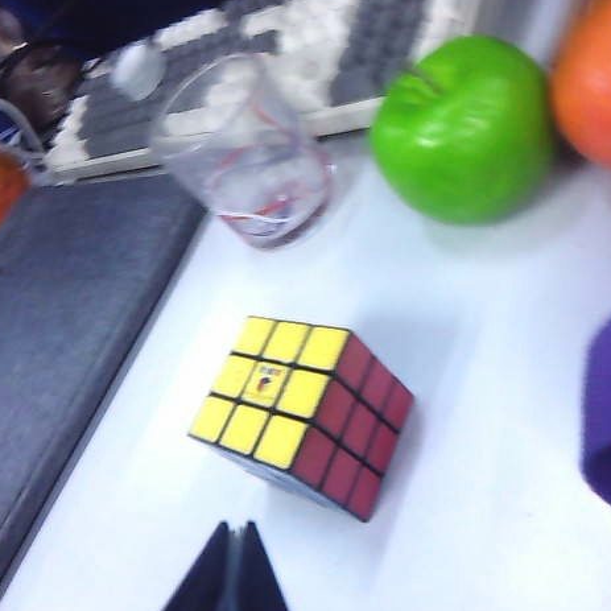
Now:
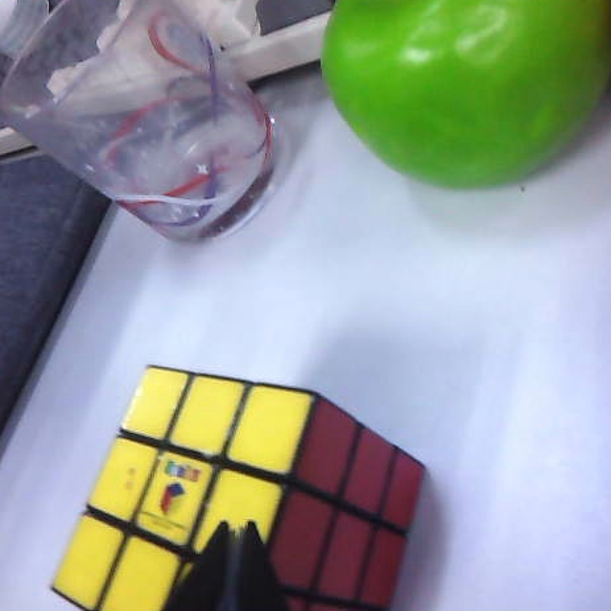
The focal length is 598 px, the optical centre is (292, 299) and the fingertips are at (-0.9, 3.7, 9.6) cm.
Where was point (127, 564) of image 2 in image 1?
[236, 418]
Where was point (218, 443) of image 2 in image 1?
[292, 356]
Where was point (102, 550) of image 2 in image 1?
[220, 413]
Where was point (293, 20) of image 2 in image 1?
[353, 99]
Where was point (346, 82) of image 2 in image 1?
[384, 151]
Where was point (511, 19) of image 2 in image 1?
[486, 126]
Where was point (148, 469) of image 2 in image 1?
[249, 370]
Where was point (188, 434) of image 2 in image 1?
[273, 352]
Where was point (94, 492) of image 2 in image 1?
[216, 384]
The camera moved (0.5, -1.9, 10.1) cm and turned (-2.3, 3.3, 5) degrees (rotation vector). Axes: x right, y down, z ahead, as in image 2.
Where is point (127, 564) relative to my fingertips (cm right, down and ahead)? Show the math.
Match in image 1: (236, 418)
Lens distortion: small
Corrected for the turn = (236, 418) rotated by (2.3, -3.3, -5) degrees = (211, 400)
Parallax in y = 400 − 564 = -164 px
Pixels from centre = 400 − 299 = 101 px
Depth = (focal length × move down − pixels from centre × move ahead) / parallax = (598 × (-1.9) − 101 × 10.1) / (-164) = (-1136.2 − 1020.1) / (-164) = -2156.3 / (-164) = 13.1 cm
Right of the camera = (x − centre x) × depth / focal length = (127 − 292) × 13.1 / 598 = -3.6 cm
Down from the camera = (y − centre y) × depth / focal length = (564 − 299) × 13.1 / 598 = 5.8 cm
From the fingertips = (right, down, depth) − fingertips = (-3.6, 5.8, 13.1) − (-0.9, 3.7, 9.6) = (-2.7, 2.1, 3.5) cm
Would the fingertips close on that exact spot? no
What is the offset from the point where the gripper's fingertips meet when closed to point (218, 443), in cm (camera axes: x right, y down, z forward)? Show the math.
Match in image 1: (292, 356)
Lens distortion: small
Corrected for the turn = (292, 356) rotated by (2.3, -3.3, -5) degrees = (262, 333)
Parallax in y = 333 − 443 = -110 px
Pixels from centre = 333 − 299 = 34 px
Depth = (focal length × move down − pixels from centre × move ahead) / parallax = (598 × (-1.9) − 34 × 10.1) / (-110) = (-1136.2 − 343.4) / (-110) = -1479.6 / (-110) = 13.5 cm
Right of the camera = (x − centre x) × depth / focal length = (218 − 292) × 13.5 / 598 = -1.7 cm
Down from the camera = (y − centre y) × depth / focal length = (443 − 299) × 13.5 / 598 = 3.3 cm
From the fingertips = (right, down, depth) − fingertips = (-1.7, 3.3, 13.5) − (-0.9, 3.7, 9.6) = (-0.8, -0.4, 3.9) cm
Would the fingertips close on that exact spot? no
